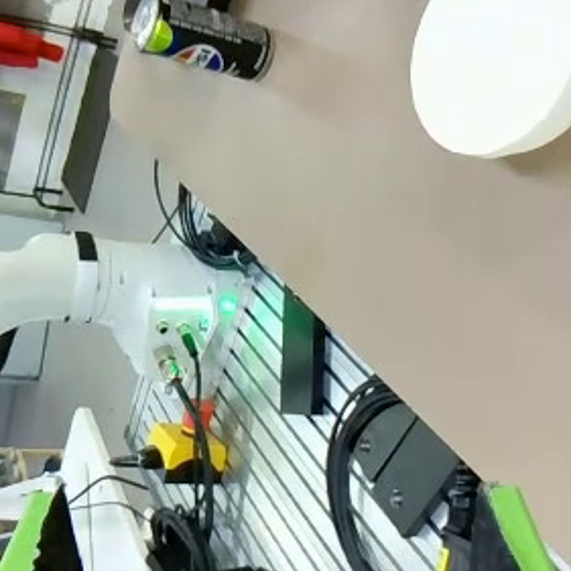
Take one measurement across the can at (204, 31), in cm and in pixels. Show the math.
Real size ≈ 4.9 cm
Opposite edges: (194, 65), (211, 10)
Size in pixels = √((211 − 194)² + (65 − 10)²) = 58 px
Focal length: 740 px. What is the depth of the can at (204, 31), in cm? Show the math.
Distance from the camera = focal length × real size ÷ size in pixels = 740 × 4.9 ÷ 58 = 62.5 cm
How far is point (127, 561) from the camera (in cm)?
102.2
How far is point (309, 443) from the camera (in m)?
0.771
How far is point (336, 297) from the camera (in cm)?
51.4
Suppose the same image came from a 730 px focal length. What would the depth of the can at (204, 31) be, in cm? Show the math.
Distance from the camera = focal length × real size ÷ size in pixels = 730 × 4.9 ÷ 58 = 61.7 cm
